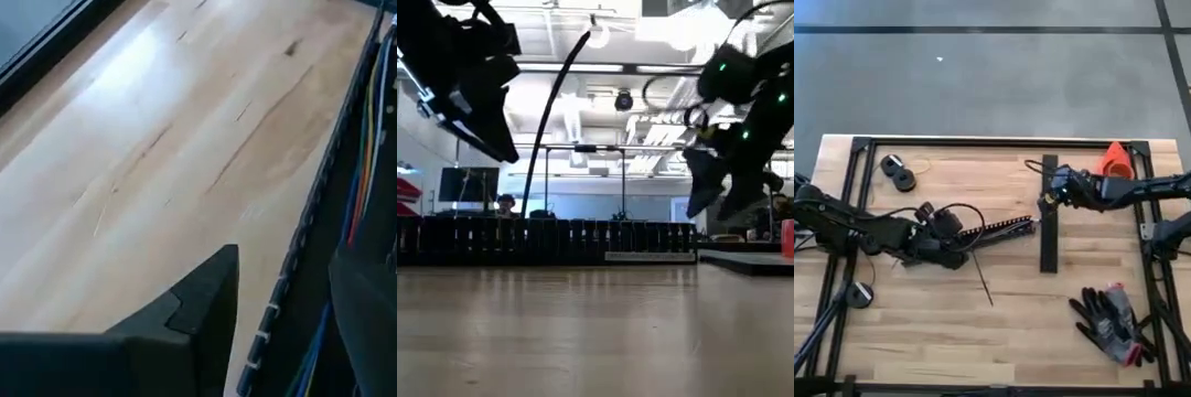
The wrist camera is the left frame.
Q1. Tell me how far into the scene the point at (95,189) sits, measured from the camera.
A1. 11.6 inches

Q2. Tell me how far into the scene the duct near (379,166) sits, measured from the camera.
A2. 8.7 inches

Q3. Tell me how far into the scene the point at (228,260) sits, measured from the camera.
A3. 3.6 inches

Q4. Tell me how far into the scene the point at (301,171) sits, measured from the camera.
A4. 9.6 inches

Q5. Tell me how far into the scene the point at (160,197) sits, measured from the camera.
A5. 10.7 inches

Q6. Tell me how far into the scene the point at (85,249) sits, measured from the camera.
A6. 10.8 inches

